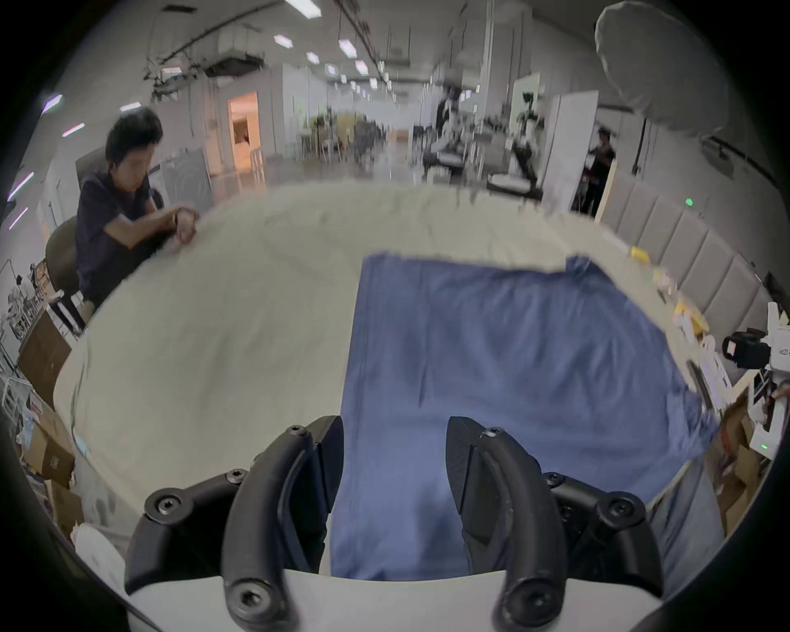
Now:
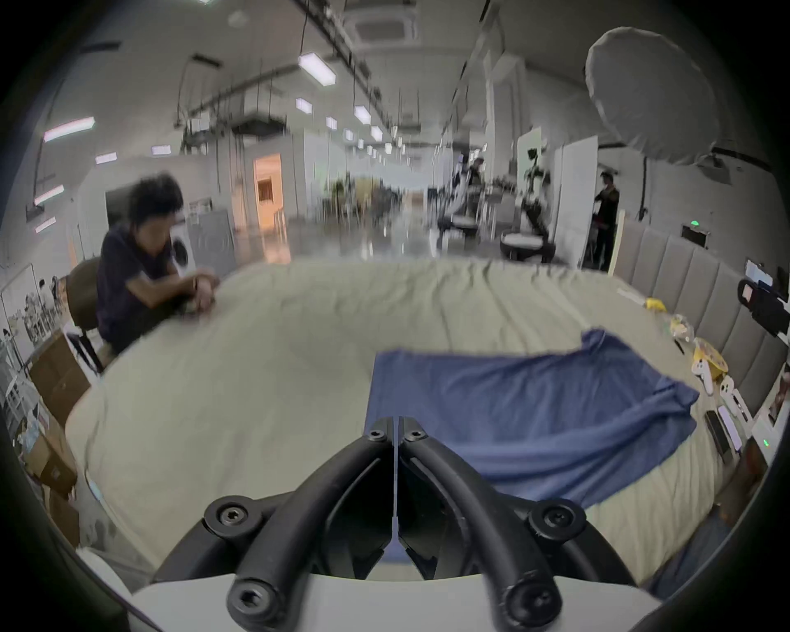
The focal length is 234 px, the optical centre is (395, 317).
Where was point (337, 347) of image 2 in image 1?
[324, 254]
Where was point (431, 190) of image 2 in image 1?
[417, 128]
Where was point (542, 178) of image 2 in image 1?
[535, 122]
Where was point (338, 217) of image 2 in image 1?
[318, 153]
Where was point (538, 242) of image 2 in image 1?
[526, 186]
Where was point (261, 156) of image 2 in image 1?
[236, 96]
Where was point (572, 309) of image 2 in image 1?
[558, 238]
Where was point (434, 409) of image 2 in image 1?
[424, 304]
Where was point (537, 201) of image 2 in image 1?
[528, 145]
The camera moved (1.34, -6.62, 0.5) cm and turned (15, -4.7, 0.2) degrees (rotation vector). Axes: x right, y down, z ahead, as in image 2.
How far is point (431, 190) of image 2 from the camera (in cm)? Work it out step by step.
Same point in image 1: (417, 128)
Lens distortion: too large to triangulate
Estimated depth ≈ 614.0 cm
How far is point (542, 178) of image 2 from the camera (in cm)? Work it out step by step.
Same point in image 1: (535, 122)
Lens distortion: too large to triangulate
Estimated depth ≈ 205.7 cm
